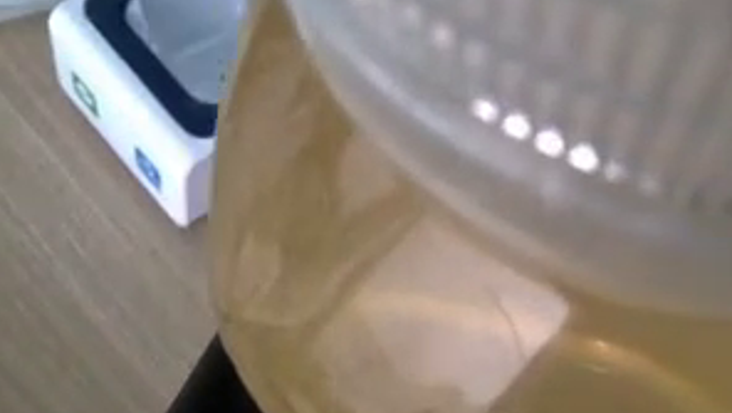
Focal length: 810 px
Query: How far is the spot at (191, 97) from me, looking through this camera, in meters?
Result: roughly 0.331 m
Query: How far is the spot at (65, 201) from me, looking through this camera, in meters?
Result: roughly 0.366 m
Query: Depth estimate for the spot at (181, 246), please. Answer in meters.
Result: roughly 0.364 m
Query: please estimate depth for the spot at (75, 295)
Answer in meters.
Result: roughly 0.348 m
